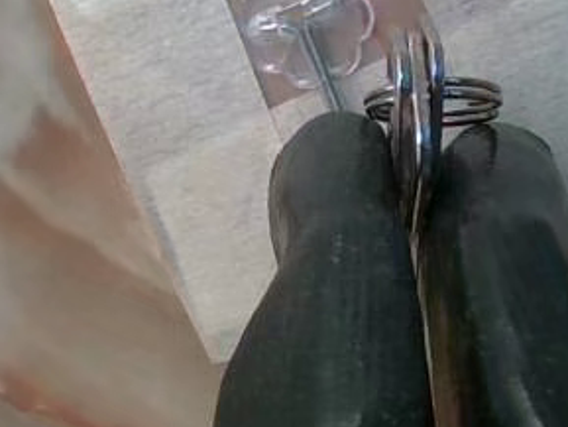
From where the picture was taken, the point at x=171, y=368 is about 6.6 inches away.
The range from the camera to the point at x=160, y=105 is 5.5 inches.
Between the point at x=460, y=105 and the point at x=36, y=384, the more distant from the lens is the point at x=36, y=384.
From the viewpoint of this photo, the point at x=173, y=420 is 6.8 inches away.
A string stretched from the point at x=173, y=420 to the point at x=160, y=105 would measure 2.8 inches.
